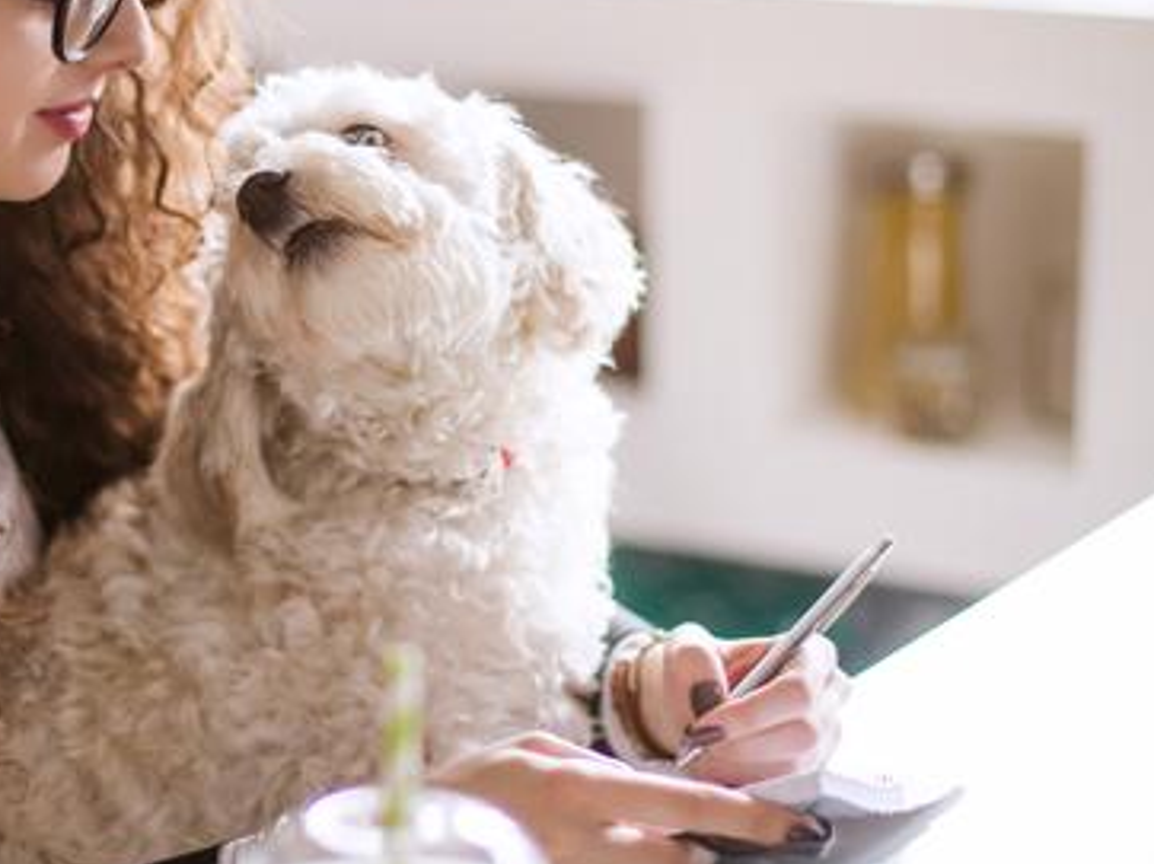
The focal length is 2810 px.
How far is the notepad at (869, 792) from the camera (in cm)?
118.9
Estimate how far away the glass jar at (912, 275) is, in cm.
292.0
